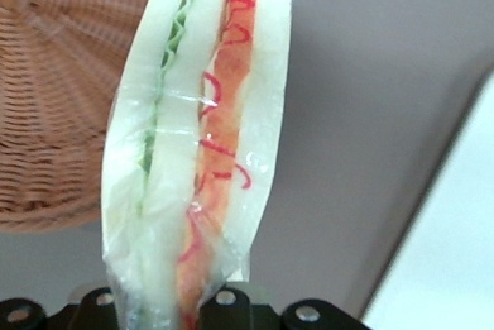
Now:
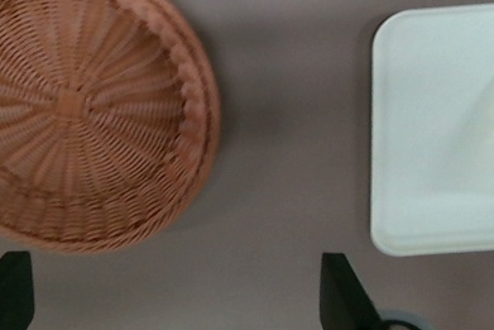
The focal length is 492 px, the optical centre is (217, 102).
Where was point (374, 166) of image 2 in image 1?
[402, 253]
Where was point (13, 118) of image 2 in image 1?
out of view
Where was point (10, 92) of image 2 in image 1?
out of view
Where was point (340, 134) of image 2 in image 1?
[377, 191]
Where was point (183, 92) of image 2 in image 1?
hidden
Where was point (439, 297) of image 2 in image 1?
out of view
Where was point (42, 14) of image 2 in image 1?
out of view
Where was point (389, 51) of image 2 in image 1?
out of view
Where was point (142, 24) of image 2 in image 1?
out of view
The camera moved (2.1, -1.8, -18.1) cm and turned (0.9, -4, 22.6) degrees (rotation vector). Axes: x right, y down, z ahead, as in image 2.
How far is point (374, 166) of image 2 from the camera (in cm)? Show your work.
Match in image 1: (402, 253)
Lens distortion: small
Without the rotation = (402, 253) rotated by (-0.9, 4, -22.6) degrees = (490, 174)
Parallax in x = 490 - 374 = 116 px
Pixels from centre = 490 - 217 = 273 px
Depth = (focal length * move right - pixels from centre * move ahead) / parallax = (492 * 2.1 - 273 * (-18.1)) / 116 = (1033.2 - (-4941.3)) / 116 = 5974.5 / 116 = 51.5 cm
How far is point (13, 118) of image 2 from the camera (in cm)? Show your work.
Match in image 1: out of view, so can't triangulate
Depth by eye ~ 49.6 cm
